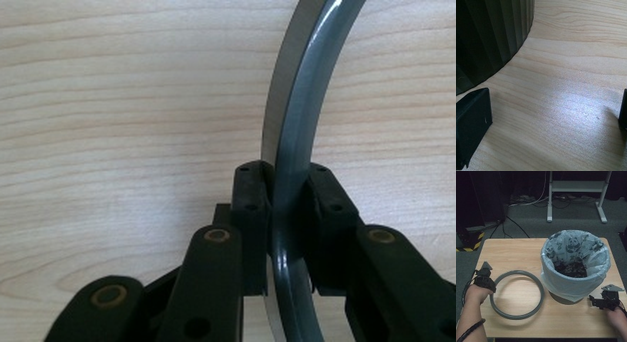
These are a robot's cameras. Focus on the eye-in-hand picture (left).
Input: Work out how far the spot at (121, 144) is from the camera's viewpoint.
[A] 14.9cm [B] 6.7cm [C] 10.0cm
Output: A
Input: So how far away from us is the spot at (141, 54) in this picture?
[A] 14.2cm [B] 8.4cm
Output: A
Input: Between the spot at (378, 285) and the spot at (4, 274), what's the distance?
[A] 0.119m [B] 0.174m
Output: B
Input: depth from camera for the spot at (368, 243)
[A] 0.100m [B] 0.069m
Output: B
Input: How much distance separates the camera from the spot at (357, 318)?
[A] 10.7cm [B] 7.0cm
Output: B
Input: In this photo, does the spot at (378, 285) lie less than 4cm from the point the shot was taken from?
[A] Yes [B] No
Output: B
